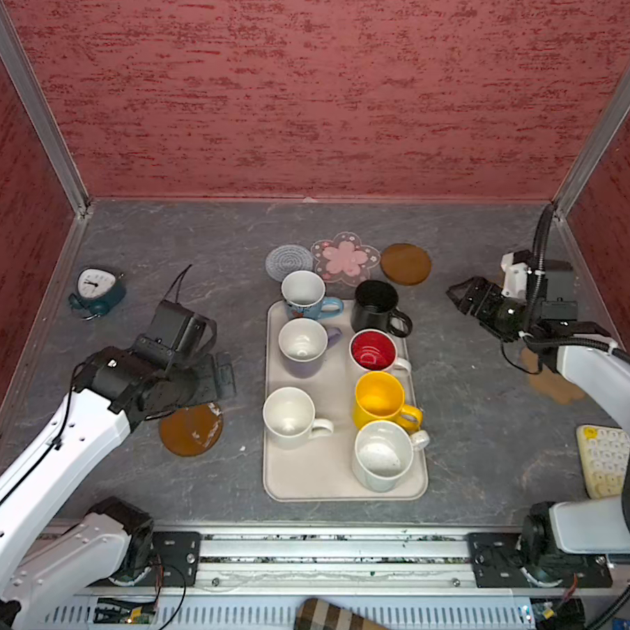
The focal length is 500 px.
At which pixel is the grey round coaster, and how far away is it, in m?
(281, 260), 1.119 m
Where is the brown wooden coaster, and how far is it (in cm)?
(406, 264), 111.7 cm
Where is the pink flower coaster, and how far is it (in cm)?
(347, 259), 112.7 cm
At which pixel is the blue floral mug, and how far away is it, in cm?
(302, 290), 100.2 cm
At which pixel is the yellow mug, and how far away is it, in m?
(378, 396), 0.895 m
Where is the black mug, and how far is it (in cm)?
(374, 300), 95.4 cm
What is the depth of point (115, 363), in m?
0.544
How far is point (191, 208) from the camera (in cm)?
123.1
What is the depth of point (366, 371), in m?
0.864
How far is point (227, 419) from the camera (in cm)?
90.2
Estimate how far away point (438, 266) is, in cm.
111.9
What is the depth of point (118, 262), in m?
1.123
